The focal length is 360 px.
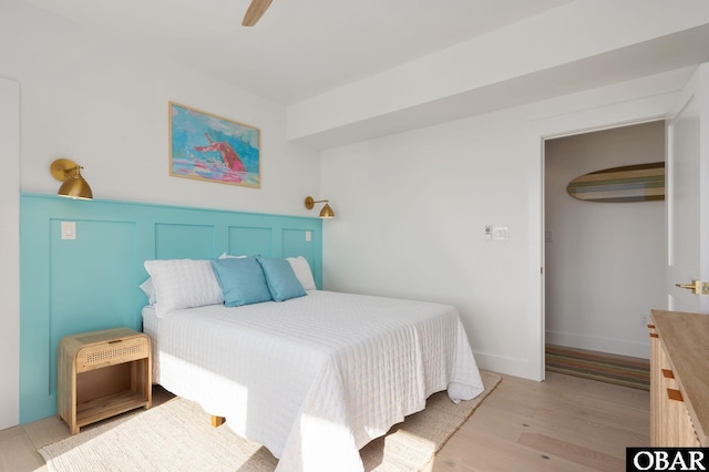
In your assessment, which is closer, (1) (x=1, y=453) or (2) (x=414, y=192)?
(1) (x=1, y=453)

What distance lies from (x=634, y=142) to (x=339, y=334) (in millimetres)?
3572

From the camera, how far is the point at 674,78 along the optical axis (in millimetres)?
2387

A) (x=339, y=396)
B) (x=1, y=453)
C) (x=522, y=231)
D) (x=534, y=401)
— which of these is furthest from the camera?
(x=522, y=231)

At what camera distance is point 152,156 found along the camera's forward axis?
112 inches

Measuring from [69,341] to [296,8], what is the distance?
100 inches

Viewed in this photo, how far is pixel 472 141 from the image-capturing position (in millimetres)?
3246

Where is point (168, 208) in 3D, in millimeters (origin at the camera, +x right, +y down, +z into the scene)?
(-1508, -221, 2887)

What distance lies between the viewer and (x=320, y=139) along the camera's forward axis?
391 centimetres

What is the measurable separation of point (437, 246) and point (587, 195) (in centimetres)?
171

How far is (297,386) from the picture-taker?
163 cm

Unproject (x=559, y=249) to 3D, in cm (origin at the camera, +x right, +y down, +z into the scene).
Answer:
(228, 15, 393)

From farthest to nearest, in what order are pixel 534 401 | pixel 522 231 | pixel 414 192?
pixel 414 192 > pixel 522 231 > pixel 534 401

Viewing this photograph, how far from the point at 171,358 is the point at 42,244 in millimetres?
1086

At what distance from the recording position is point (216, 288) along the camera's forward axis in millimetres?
2732

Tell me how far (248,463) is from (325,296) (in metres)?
1.49

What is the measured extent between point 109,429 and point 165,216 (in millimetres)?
1509

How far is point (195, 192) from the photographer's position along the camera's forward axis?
10.3 ft

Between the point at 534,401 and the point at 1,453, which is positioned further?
the point at 534,401

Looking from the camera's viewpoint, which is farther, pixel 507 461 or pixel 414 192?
pixel 414 192

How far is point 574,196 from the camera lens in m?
3.78

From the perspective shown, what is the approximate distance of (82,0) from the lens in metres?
2.22

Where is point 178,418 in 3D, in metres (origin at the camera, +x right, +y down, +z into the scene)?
(-1.10, 1.14, 2.22)
